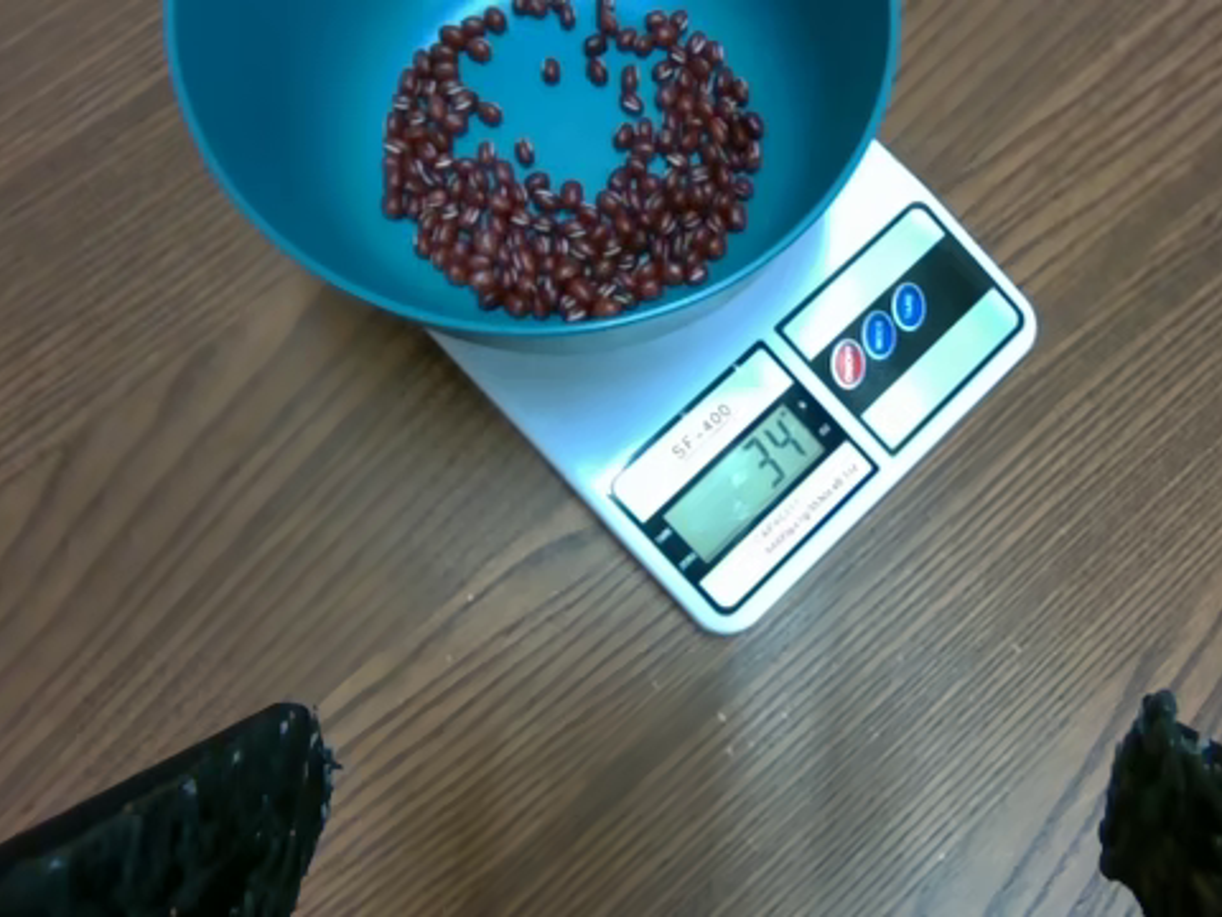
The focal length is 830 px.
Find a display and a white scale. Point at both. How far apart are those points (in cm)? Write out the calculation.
Display: pixel (775, 454), depth ≈ 25.9 cm
White scale: pixel (731, 431), depth ≈ 25.7 cm
Gap in the image plane ≈ 1.5 cm
Depth gap = 25.9 - 25.7 = 0.2 cm
Straight-line distance = √(gap in the image plane² + depth gap²) = √(1.5² + 0.2²) = 1.5 cm
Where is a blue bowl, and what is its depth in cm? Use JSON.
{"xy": [288, 64], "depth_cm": 21.6}
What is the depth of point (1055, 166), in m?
0.305
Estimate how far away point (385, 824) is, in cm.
24.6
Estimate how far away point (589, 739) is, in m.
0.255
